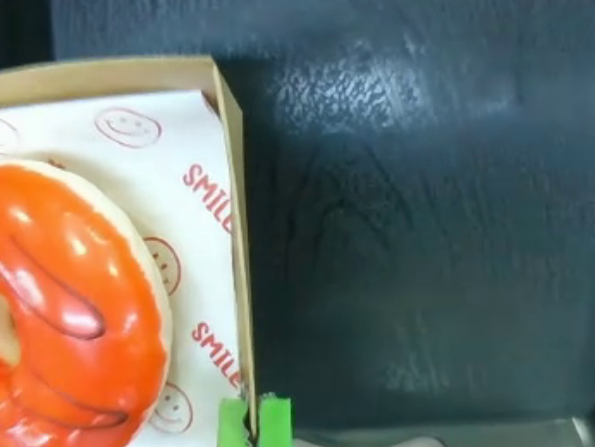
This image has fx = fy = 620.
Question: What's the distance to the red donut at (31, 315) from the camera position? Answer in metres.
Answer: about 0.142 m

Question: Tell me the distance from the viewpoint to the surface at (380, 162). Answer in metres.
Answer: about 0.250 m

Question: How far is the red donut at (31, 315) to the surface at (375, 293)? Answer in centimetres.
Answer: about 15.7 cm

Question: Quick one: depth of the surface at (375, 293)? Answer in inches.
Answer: about 10.4 in

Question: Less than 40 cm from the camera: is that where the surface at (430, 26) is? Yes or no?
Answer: yes

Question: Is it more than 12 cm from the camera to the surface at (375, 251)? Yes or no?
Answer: yes

